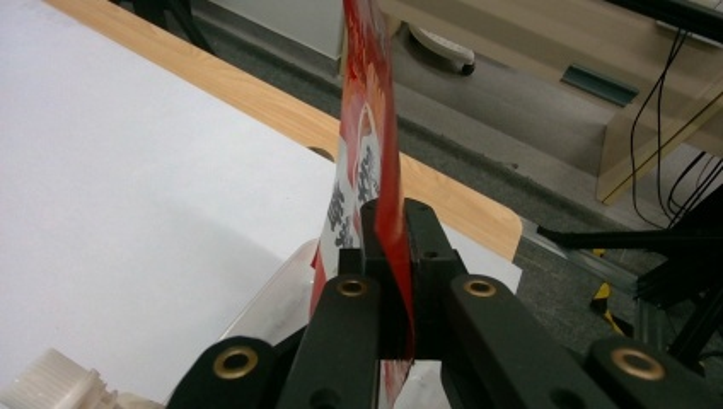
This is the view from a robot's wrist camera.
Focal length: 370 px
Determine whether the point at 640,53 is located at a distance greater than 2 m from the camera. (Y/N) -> N
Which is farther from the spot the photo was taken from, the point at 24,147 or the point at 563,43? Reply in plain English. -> In this photo, of the point at 24,147 and the point at 563,43, the more distant one is the point at 563,43.
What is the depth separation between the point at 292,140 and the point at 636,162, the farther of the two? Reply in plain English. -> The range offset of the point at 636,162 beyond the point at 292,140 is 0.793 m.
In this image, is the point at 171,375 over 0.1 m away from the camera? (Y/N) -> Y
